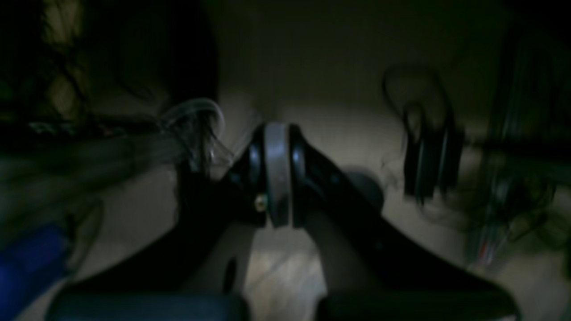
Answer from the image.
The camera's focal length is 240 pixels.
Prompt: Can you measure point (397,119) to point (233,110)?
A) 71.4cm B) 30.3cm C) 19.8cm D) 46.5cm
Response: C)

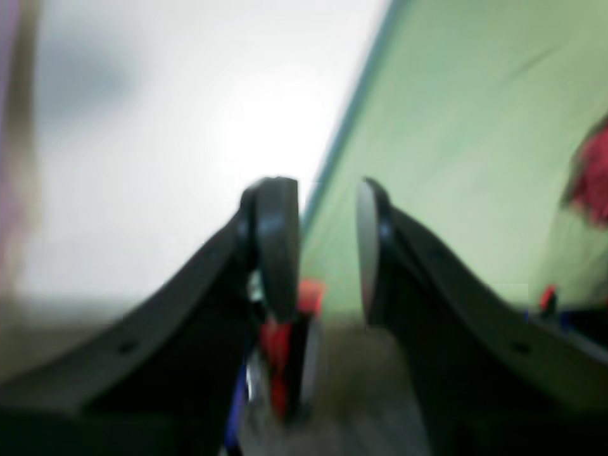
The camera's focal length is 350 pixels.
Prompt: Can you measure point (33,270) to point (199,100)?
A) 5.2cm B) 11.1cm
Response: B)

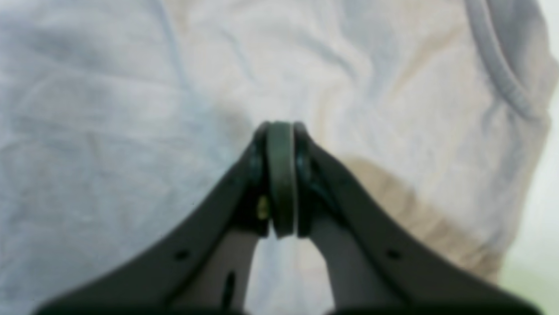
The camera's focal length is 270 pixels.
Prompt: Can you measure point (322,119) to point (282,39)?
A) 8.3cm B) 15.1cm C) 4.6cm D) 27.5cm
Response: C)

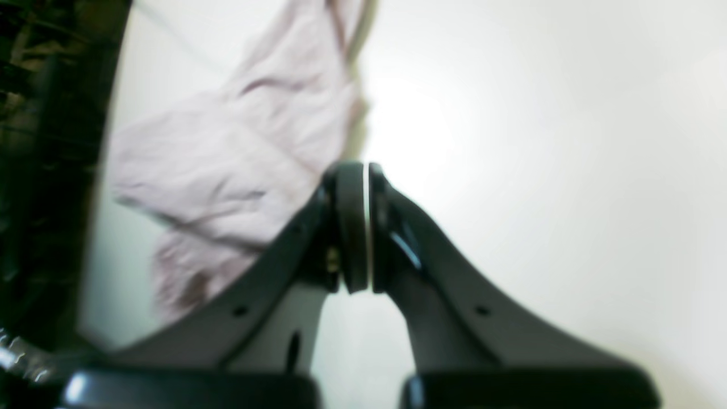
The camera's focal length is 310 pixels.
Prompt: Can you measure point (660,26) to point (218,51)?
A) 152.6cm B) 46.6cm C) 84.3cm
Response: B)

